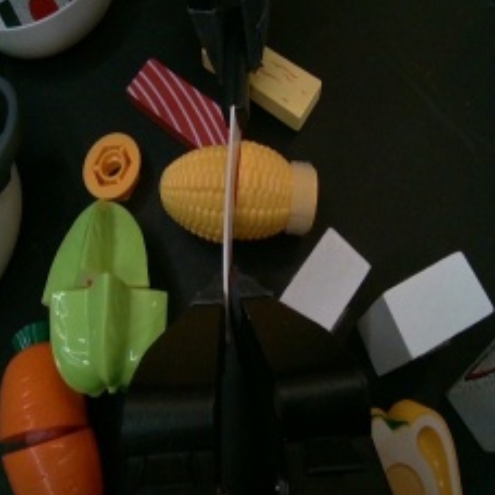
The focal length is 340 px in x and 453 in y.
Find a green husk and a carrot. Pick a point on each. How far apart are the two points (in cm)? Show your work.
Green husk: at (92, 315), depth ≈ 13.4 cm
Carrot: at (35, 424), depth ≈ 13.4 cm
Gap across the image ≈ 4.0 cm
Depth gap = 13.4 - 13.4 = 0.0 cm
Straight-line distance = √(gap across the image² + depth gap²) = √(4.0² + 0.0²) = 4.0 cm
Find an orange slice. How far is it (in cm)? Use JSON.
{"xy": [118, 168], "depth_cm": 20.3}
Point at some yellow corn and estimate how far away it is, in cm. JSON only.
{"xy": [268, 192], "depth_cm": 15.8}
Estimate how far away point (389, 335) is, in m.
0.139
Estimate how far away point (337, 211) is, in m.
0.187
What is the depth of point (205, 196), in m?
0.159
